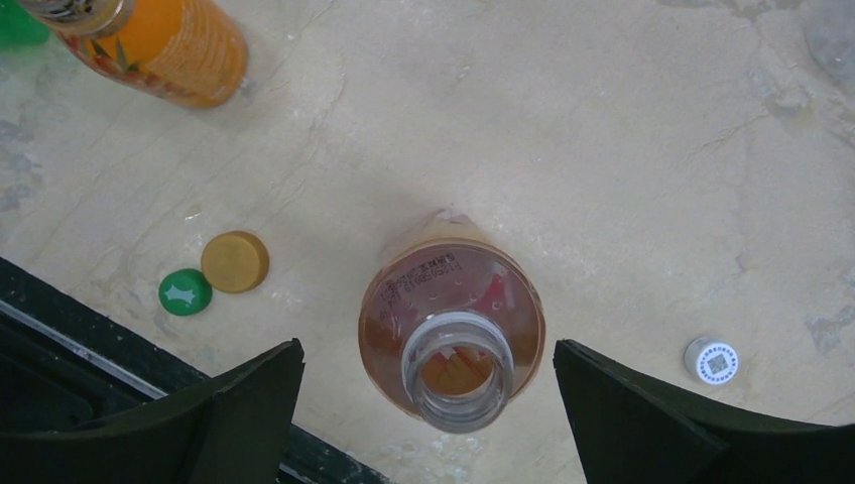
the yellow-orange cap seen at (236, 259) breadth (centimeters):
4
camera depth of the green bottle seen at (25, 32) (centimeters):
26
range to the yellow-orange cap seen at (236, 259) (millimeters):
276
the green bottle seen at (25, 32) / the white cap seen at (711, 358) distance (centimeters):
47
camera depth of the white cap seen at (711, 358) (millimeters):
288
